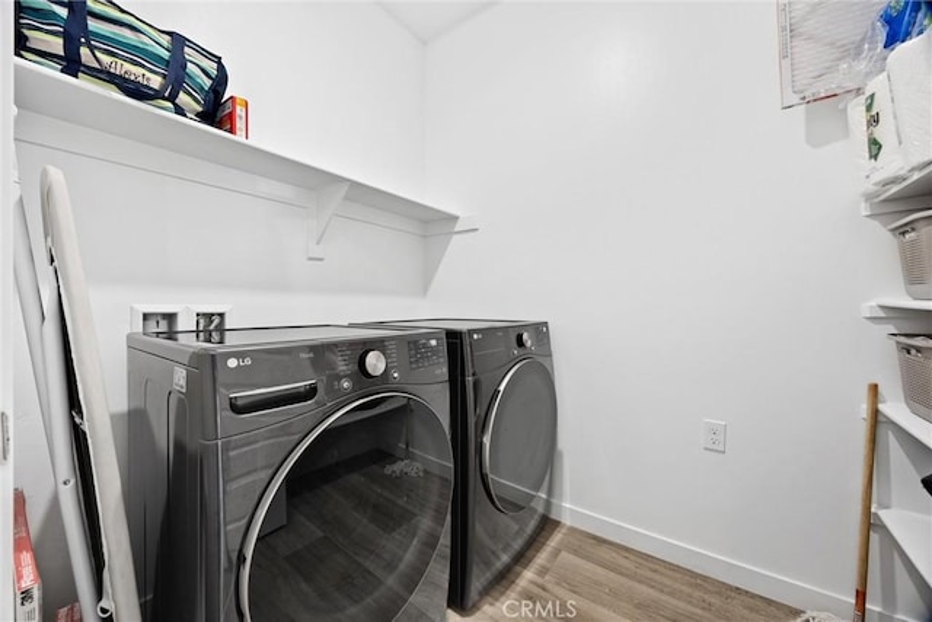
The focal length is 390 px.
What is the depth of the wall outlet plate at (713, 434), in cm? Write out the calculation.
Edges: (714, 420), (714, 452)
Real size ≈ 12.2 cm
Size in the image = 452 - 420 = 32 px
Depth = focal length * real size / size in the image = 390 * 12.2 / 32 = 148.7 cm
